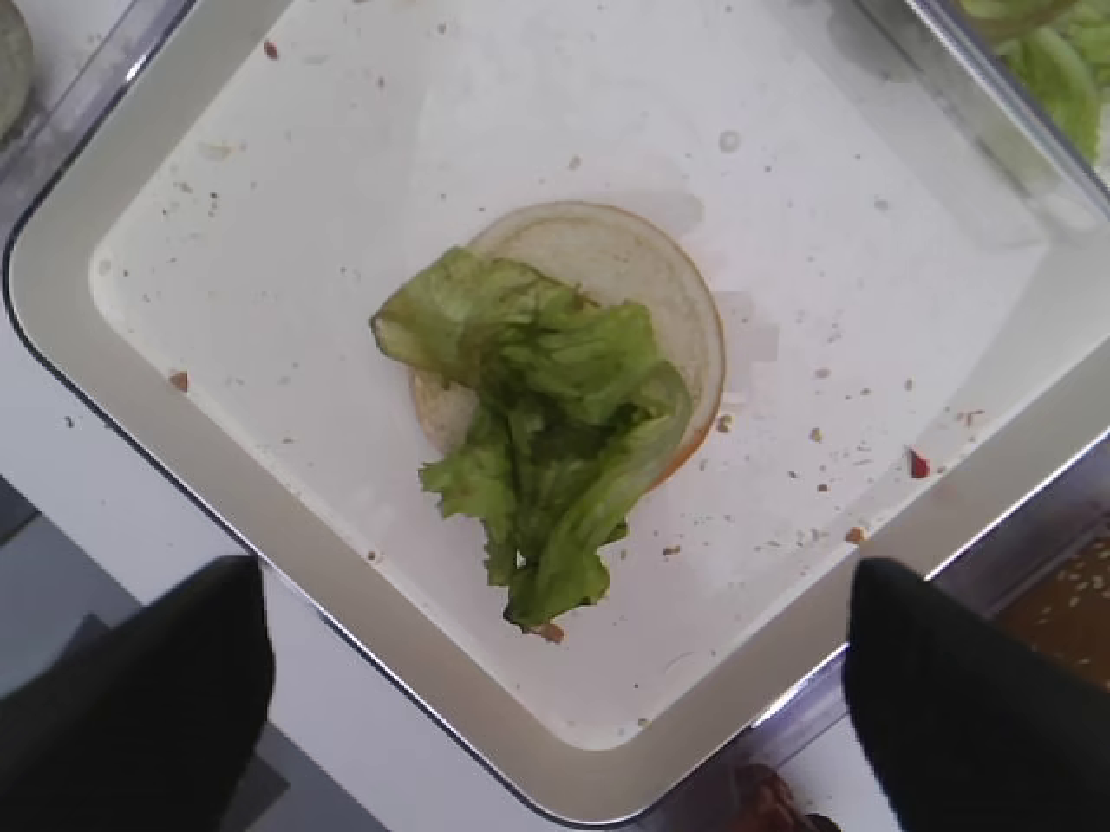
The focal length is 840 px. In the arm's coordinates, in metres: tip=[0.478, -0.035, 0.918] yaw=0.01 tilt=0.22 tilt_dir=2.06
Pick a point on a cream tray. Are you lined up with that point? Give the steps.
Cream tray: pixel (261, 191)
Going straight down, the gripper lands at: (595, 445)
Offset right in the picture: about -0.104 m
Offset up in the picture: about 0.065 m
Picture right, in the arm's axes = (cos(yaw), sin(yaw)) = (cos(0.01), sin(0.01)) = (1.000, 0.010)
Picture up, in the arm's axes = (-sin(yaw), cos(yaw)) = (-0.010, 1.000)
Move = offset right * picture right + offset up * picture up = -0.104 * (1.000, 0.010) + 0.065 * (-0.010, 1.000) = (-0.105, 0.064) m
Target = tip + move = (0.478, -0.035) + (-0.105, 0.064) = (0.373, 0.029) m
Distance to move = sqrt((-0.105)^2 + 0.064^2) = 0.123 m
Lined up (within 0.02 m)? 0.123 >= 0.02, so no
